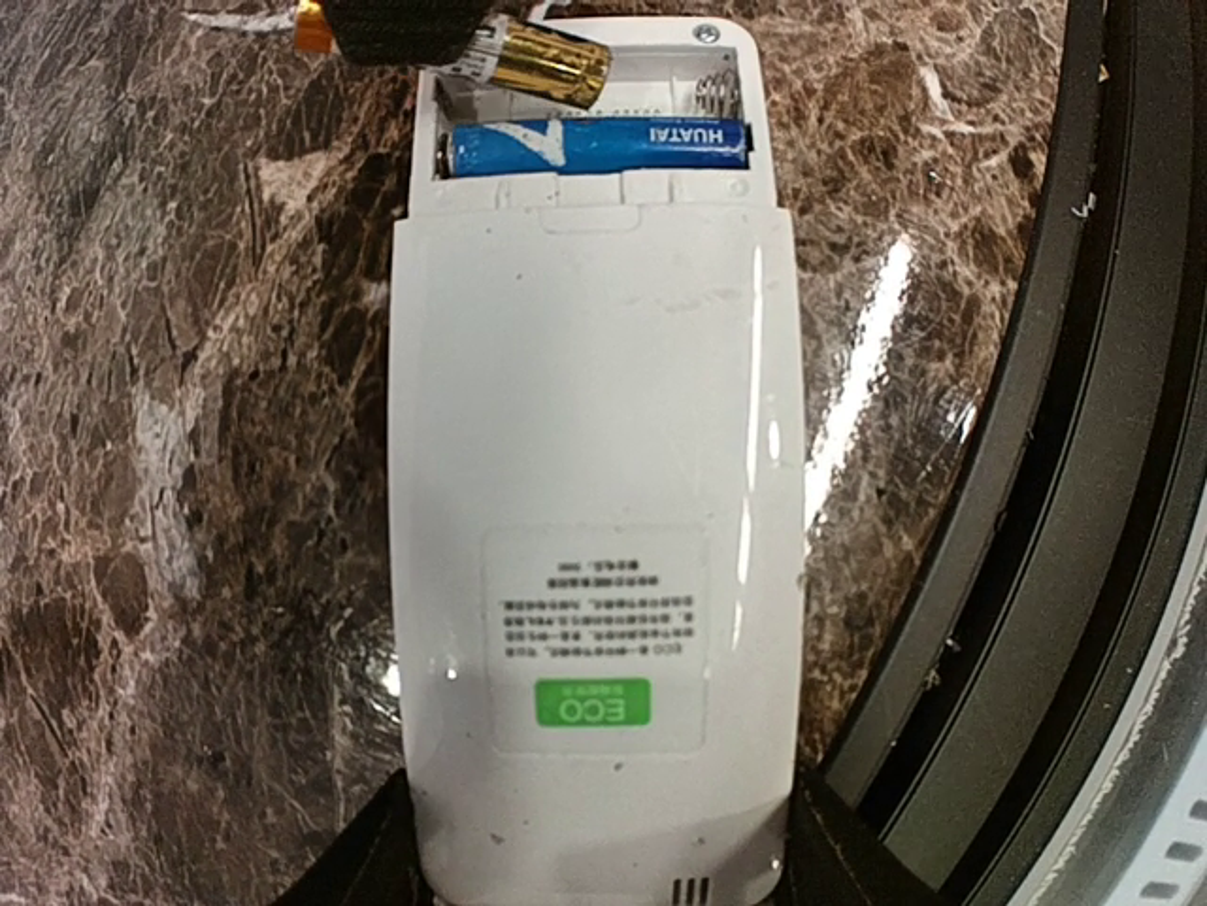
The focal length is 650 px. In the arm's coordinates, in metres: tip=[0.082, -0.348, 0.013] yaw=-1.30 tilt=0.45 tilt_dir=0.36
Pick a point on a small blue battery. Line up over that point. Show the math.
Small blue battery: at (627, 142)
Where the gripper would land: (603, 798)
Offset right in the image ≈ 0.005 m
Offset up in the image ≈ 0.097 m
Image right, in the arm's axes = (cos(yaw), sin(yaw)) = (cos(-1.30), sin(-1.30)) = (0.267, -0.964)
Image up, in the arm's axes = (-sin(yaw), cos(yaw)) = (0.964, 0.267)
Move = offset right × image right + offset up × image up = 0.005 × (0.267, -0.964) + 0.097 × (0.964, 0.267) = (0.095, 0.021) m
Goal = tip + move = (0.082, -0.348) + (0.095, 0.021) = (0.177, -0.327) m
Distance to move = √(0.095² + 0.021²) = 0.097 m
Lined up already (within 0.02 m)? 0.097 ≥ 0.02, so no
